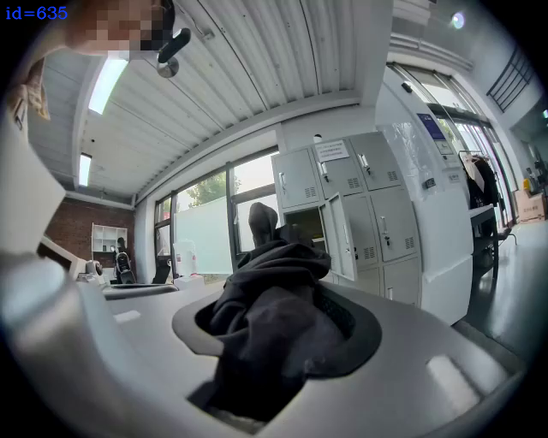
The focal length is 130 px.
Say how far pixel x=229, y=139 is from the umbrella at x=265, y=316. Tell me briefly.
roughly 2.10 m
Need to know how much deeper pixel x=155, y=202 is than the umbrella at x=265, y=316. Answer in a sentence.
Pixel x=155, y=202 sits 2.70 m further back.
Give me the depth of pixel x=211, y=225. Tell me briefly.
Maybe 2.02 m.
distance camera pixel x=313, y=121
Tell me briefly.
Somewhere near 1.34 m.
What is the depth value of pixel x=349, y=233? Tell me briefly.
Somewhere near 0.53 m.
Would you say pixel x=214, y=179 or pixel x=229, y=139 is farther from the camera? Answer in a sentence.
The farther one is pixel x=214, y=179.
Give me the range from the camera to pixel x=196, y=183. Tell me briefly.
Maybe 2.28 m.
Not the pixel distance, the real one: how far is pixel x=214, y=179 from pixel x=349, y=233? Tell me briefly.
2.28 m or so.
